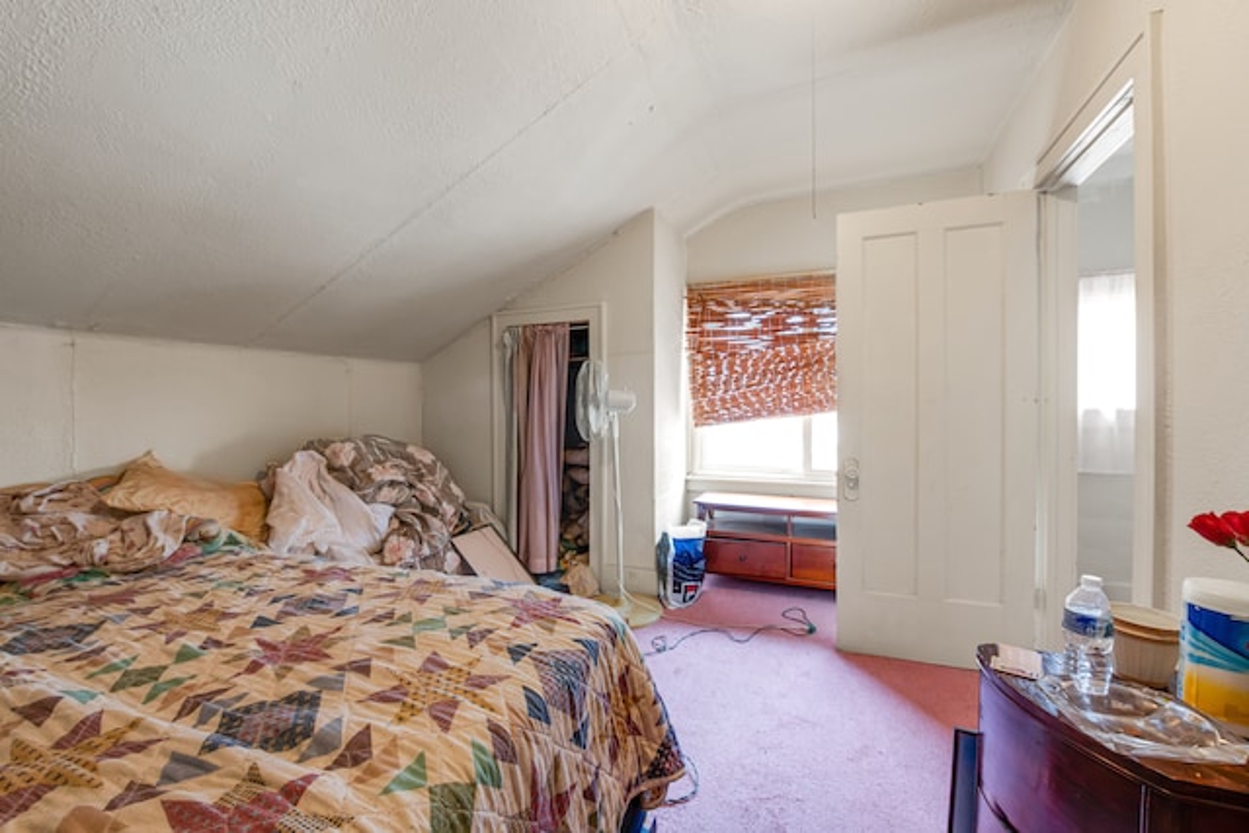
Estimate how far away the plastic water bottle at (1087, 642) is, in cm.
93.8
